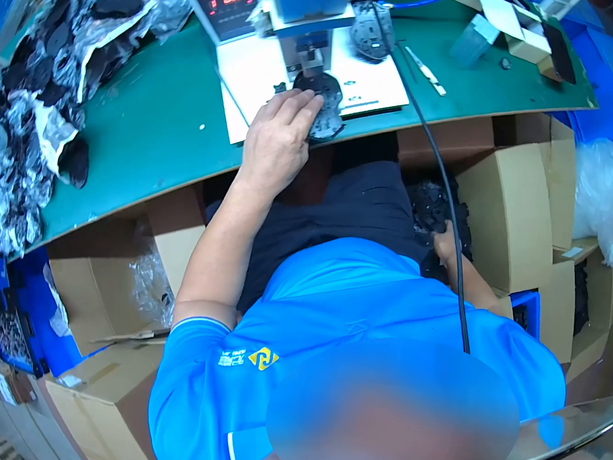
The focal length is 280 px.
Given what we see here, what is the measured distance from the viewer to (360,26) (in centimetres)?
37.4

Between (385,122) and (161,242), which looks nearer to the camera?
(385,122)

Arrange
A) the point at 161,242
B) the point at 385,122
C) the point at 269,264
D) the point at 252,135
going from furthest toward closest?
the point at 161,242 → the point at 269,264 → the point at 385,122 → the point at 252,135

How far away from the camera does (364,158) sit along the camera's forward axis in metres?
0.66

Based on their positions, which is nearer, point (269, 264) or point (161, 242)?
point (269, 264)

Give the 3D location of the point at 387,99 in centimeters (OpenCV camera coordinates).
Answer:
(13.4, -21.7, 42.1)

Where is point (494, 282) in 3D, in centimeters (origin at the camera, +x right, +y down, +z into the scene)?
(67.4, 19.4, 84.6)

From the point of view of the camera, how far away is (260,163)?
1.177 feet

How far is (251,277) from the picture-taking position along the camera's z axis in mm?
571

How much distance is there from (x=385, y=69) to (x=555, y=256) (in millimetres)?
851

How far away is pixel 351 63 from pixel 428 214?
0.74 meters

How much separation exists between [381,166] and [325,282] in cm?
39.1

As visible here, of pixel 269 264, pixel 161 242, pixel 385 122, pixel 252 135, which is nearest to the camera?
pixel 252 135

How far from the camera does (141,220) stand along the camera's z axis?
118.7 cm

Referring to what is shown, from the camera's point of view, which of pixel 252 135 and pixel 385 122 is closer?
pixel 252 135

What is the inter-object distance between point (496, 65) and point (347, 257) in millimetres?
522

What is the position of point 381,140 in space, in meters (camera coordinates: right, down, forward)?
(0.186, -0.223, 0.661)

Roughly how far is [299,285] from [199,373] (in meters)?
0.19

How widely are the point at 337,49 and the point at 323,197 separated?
310 mm

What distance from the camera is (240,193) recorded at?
0.38 meters

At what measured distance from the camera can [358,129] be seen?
17.50 inches

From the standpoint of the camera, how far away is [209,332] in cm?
32.8

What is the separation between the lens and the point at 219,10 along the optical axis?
0.33 meters
